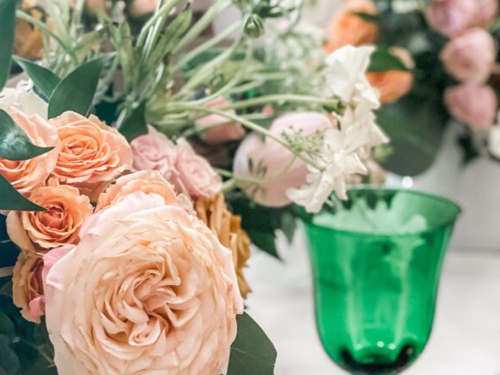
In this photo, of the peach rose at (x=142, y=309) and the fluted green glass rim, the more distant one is the fluted green glass rim.
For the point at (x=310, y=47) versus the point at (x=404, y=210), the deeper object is the point at (x=310, y=47).
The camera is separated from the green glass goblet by 86.9 cm.
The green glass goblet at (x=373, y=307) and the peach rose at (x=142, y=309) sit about 26.1 cm from each other.
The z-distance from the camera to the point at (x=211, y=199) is 82.6 cm.
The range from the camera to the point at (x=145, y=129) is 82.0 cm.
